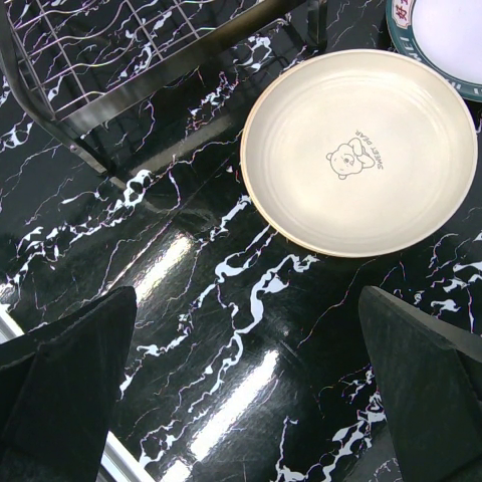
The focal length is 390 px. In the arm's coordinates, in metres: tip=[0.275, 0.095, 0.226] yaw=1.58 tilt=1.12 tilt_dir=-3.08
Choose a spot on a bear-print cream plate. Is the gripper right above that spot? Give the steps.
Bear-print cream plate: at (359, 143)
Where the gripper would land: (275, 323)
Gap right in the picture ≈ 0.083 m
Gap up in the picture ≈ 0.163 m
Picture right, in the arm's axes = (cos(yaw), sin(yaw)) = (cos(1.58), sin(1.58)) = (-0.009, 1.000)
Picture up, in the arm's axes = (-sin(yaw), cos(yaw)) = (-1.000, -0.009)
Move = gap right * picture right + gap up * picture up = 0.083 * (-0.009, 1.000) + 0.163 * (-1.000, -0.009) = (-0.164, 0.082) m
New position = tip + move = (0.275, 0.095) + (-0.164, 0.082) = (0.111, 0.177) m
Distance to move = sqrt((-0.164)^2 + 0.082^2) = 0.183 m
Lined up (within 0.02 m)? 0.183 >= 0.02, so no
